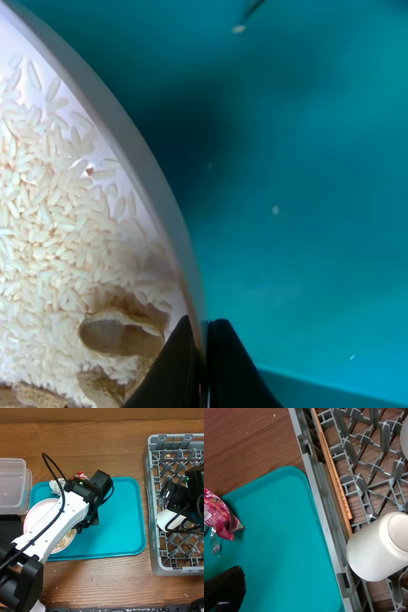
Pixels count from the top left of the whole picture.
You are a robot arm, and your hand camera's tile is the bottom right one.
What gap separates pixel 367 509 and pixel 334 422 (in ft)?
0.533

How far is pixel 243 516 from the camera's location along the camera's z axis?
1.343 feet

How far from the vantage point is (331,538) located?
0.732ft

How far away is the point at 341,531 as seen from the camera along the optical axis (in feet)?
0.868

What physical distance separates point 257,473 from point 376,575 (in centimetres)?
31.6

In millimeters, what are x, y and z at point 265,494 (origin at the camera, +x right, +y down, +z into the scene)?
(-80, -31, 392)

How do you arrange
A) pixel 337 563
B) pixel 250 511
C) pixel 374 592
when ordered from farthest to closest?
1. pixel 250 511
2. pixel 374 592
3. pixel 337 563

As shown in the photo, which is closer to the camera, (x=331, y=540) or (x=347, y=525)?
(x=331, y=540)

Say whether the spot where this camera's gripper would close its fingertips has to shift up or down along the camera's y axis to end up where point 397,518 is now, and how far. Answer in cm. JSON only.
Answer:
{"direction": "up", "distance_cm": 2.5}

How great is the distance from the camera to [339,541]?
25.2 cm

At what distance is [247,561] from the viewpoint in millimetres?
395

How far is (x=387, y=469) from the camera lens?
0.968 feet

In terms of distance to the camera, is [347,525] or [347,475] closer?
[347,525]

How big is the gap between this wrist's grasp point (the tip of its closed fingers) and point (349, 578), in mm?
147

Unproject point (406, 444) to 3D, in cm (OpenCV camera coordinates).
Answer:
(13.5, -8.7, 23.0)

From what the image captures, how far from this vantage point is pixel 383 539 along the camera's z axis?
0.182m

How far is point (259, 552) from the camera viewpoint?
0.385 m

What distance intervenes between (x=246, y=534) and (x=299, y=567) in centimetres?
13.5

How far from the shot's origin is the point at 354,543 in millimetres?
219

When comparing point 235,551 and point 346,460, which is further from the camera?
point 235,551

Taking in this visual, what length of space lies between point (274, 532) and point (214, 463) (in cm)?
23.2

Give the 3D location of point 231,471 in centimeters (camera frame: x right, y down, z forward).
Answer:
(-16.4, -8.7, 43.8)

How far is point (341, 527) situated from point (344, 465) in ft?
0.406

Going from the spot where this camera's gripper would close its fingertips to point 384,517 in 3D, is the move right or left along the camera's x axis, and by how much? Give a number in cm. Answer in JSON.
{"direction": "right", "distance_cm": 7.5}

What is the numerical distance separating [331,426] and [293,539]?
0.748 ft

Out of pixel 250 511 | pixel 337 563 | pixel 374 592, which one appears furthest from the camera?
pixel 250 511

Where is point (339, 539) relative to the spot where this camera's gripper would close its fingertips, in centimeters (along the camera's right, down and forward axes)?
(3.5, 0.6, 16.0)
